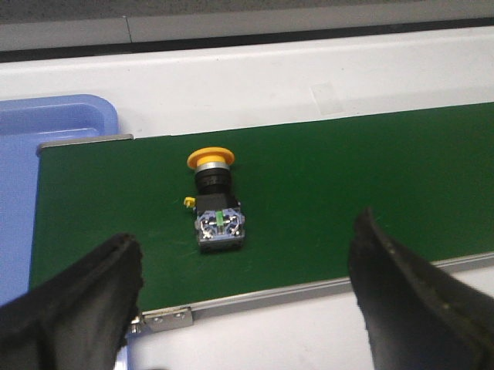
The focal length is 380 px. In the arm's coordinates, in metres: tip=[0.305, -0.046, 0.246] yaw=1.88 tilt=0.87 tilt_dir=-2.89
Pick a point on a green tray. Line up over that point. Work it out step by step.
Green tray: pixel (419, 166)
Going straight down, the gripper lands at: (218, 339)
Offset right in the picture ≈ 0.162 m
Offset up in the picture ≈ 0.137 m
Picture right, in the arm's axes = (cos(yaw), sin(yaw)) = (cos(1.88), sin(1.88)) = (-0.304, 0.953)
Picture up, in the arm's axes = (-sin(yaw), cos(yaw)) = (-0.953, -0.304)
Move = offset right × picture right + offset up × picture up = 0.162 × (-0.304, 0.953) + 0.137 × (-0.953, -0.304) = (-0.180, 0.113) m
Goal = tip + move = (0.305, -0.046) + (-0.180, 0.113) = (0.125, 0.067) m
Distance to move = √((-0.180)² + 0.113²) = 0.213 m
Lined up before moving (within 0.02 m)? 0.213 ≥ 0.02, so no
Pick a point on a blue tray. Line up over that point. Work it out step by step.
Blue tray: pixel (32, 122)
Going straight down, the gripper lands at: (218, 339)
Offset right in the picture ≈ -0.193 m
Offset up in the picture ≈ 0.191 m
Picture right, in the arm's axes = (cos(yaw), sin(yaw)) = (cos(1.88), sin(1.88)) = (-0.304, 0.953)
Picture up, in the arm's axes = (-sin(yaw), cos(yaw)) = (-0.953, -0.304)
Move = offset right × picture right + offset up × picture up = -0.193 × (-0.304, 0.953) + 0.191 × (-0.953, -0.304) = (-0.123, -0.242) m
Goal = tip + move = (0.305, -0.046) + (-0.123, -0.242) = (0.182, -0.288) m
Distance to move = √((-0.123)² + (-0.242)²) = 0.271 m
Lined up before moving (within 0.02 m)? 0.271 ≥ 0.02, so no
